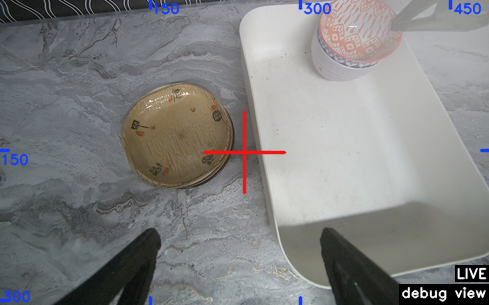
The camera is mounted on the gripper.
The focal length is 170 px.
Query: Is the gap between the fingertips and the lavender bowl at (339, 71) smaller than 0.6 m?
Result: Yes
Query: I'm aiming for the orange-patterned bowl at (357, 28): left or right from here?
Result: The answer is right.
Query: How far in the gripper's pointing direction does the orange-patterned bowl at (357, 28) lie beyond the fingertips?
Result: 0.288 m more.
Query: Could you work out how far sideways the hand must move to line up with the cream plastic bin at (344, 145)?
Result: I'd say 0.178 m right.
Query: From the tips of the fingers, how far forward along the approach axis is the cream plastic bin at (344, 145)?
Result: Approx. 0.193 m.
